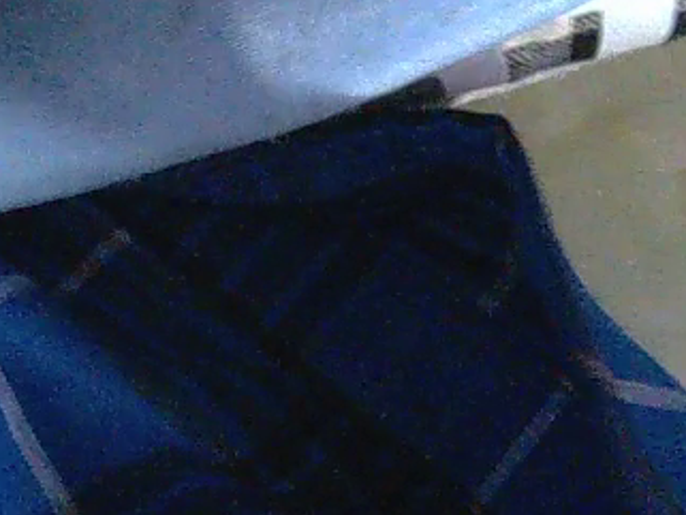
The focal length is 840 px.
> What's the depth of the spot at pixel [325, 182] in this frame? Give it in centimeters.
The spot at pixel [325, 182] sits about 13.5cm away.
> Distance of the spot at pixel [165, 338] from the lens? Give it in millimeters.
The spot at pixel [165, 338] sits about 128mm away.
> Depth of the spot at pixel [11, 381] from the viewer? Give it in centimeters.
The spot at pixel [11, 381] sits about 11.7cm away.
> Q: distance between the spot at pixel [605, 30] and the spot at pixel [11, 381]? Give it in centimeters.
Roughly 10.1cm in a straight line.
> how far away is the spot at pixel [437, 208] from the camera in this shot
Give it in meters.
It's 0.137m away.
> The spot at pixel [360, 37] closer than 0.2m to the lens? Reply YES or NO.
YES.
